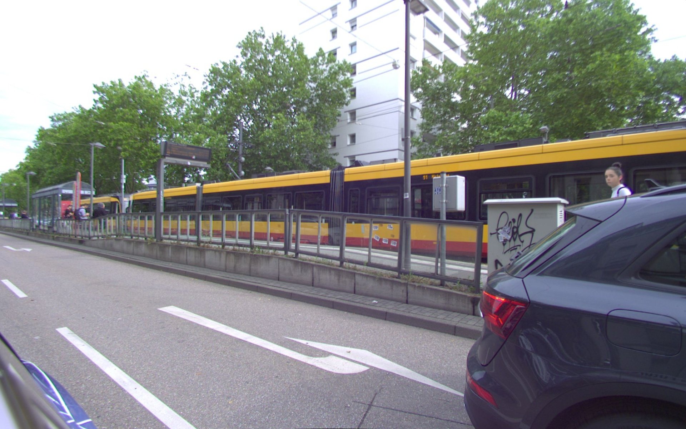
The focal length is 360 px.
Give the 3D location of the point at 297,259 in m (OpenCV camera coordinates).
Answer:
(-0.78, 0.86, 6.85)

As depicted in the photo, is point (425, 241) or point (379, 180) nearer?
point (425, 241)

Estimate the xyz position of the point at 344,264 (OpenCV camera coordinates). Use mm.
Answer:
(113, 871, 6252)

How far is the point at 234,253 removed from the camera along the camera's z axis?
8.23 metres

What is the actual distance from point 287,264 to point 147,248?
6934 millimetres

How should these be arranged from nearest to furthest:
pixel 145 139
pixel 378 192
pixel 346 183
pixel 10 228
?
pixel 346 183 < pixel 378 192 < pixel 10 228 < pixel 145 139

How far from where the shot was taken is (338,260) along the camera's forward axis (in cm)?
636

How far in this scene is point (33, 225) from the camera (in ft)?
86.1

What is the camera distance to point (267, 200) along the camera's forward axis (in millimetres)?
17108

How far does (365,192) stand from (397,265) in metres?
7.28

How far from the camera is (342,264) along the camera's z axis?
6.29 m

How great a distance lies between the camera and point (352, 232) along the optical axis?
13.5 m

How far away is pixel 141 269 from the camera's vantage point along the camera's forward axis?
10.2 metres

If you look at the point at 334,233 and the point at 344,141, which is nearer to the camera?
the point at 334,233

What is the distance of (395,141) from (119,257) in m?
32.0

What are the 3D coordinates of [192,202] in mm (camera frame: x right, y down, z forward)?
(-9109, -650, 22275)

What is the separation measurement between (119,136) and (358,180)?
35.3 meters

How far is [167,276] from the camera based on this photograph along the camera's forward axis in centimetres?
895

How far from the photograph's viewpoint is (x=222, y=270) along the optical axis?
8617 millimetres

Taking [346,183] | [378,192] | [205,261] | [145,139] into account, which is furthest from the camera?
[145,139]

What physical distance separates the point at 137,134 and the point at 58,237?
74.4ft

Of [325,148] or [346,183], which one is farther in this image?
[325,148]

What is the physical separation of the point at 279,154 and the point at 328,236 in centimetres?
2757
